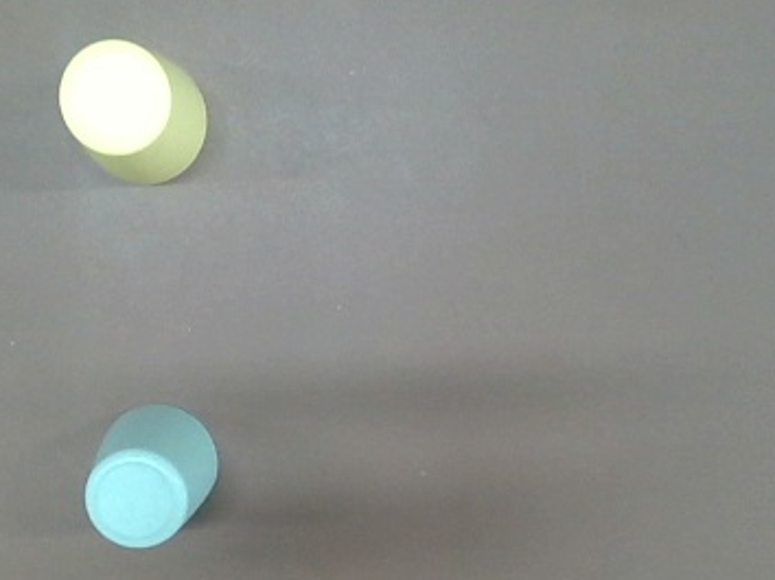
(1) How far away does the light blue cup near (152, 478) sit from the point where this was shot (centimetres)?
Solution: I'd estimate 46.0 cm.
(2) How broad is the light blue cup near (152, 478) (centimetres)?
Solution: 6.5 cm wide.
